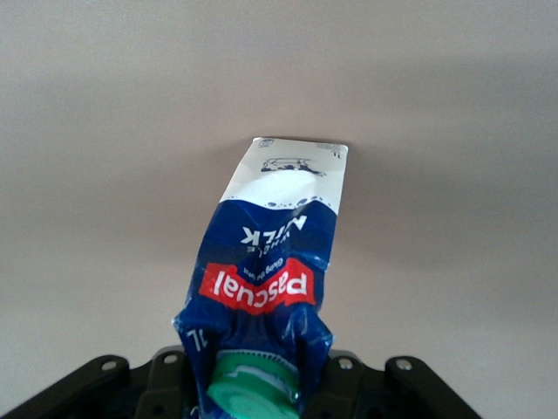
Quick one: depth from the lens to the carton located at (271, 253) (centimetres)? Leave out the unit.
14.5

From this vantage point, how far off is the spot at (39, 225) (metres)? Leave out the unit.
0.341

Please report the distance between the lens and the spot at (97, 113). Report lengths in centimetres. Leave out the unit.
28.0

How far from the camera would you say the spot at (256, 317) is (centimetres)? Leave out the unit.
12.5

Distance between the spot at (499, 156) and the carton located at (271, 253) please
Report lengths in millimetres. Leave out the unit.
226

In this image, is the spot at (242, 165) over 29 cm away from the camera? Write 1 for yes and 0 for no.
0

